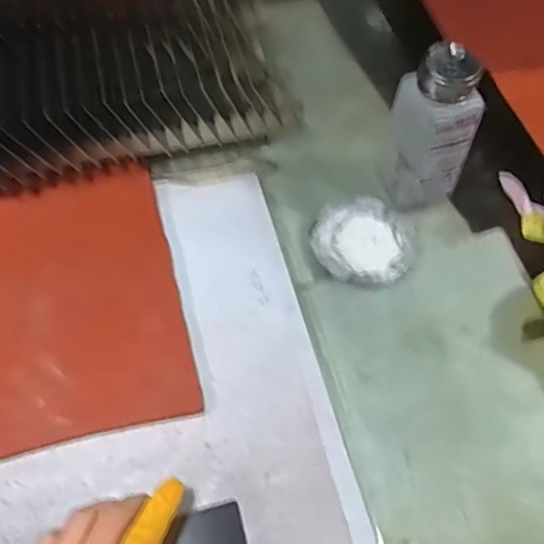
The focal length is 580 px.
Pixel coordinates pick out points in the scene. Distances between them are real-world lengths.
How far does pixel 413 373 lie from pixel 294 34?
39.7cm

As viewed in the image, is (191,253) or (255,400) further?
(191,253)

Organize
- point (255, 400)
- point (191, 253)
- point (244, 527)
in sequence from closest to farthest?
point (244, 527) < point (255, 400) < point (191, 253)

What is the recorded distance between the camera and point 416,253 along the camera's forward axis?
46.1 centimetres

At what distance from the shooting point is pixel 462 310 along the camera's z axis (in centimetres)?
43.8

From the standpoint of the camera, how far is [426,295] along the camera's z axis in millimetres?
442

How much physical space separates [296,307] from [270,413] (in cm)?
8.4

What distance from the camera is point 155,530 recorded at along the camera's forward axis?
306 mm

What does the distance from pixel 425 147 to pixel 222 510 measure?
0.29 m

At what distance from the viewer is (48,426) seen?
369 millimetres

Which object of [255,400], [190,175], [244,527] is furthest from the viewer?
[190,175]

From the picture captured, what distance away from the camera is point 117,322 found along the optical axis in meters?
0.41

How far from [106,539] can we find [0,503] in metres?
0.09

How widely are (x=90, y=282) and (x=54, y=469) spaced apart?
13.3 centimetres

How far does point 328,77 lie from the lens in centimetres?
55.3

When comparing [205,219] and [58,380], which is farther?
[205,219]

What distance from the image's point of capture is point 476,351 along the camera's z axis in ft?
1.38

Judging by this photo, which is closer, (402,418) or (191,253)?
(402,418)

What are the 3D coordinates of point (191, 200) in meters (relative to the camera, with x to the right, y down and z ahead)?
(-0.067, -0.060, 0.482)

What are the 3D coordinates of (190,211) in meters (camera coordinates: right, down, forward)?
(-0.067, -0.050, 0.474)

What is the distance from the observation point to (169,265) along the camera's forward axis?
44.4 cm

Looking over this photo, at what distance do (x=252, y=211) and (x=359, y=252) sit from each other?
0.309 feet

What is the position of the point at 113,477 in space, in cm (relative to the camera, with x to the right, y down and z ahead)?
(-9.9, 12.8, 35.9)
